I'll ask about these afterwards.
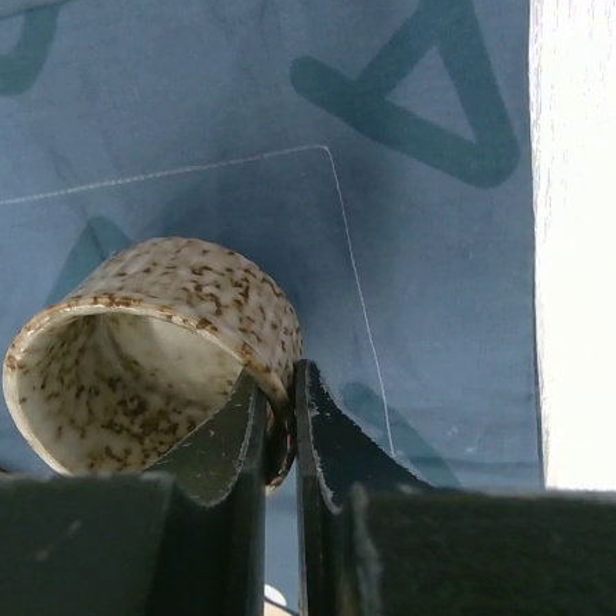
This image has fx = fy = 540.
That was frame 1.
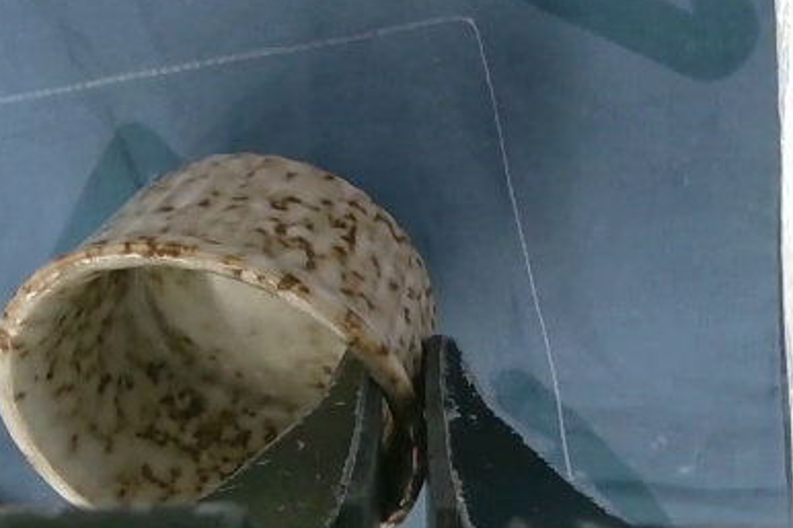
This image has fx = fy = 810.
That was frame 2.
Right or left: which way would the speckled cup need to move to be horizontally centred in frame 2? right
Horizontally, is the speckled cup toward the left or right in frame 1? left
